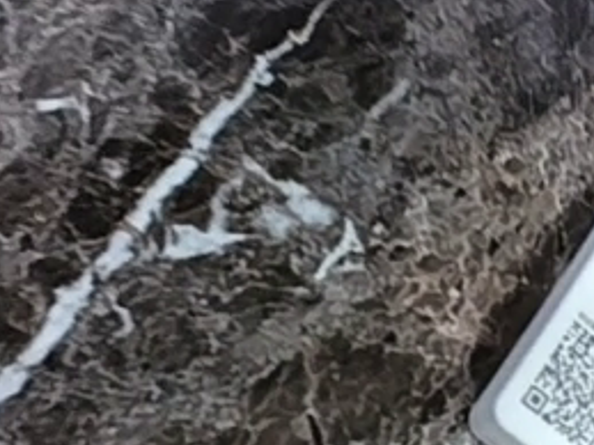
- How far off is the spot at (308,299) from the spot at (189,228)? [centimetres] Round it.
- 3 centimetres
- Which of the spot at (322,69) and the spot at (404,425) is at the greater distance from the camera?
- the spot at (322,69)
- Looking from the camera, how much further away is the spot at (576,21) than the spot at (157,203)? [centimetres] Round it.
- 4 centimetres
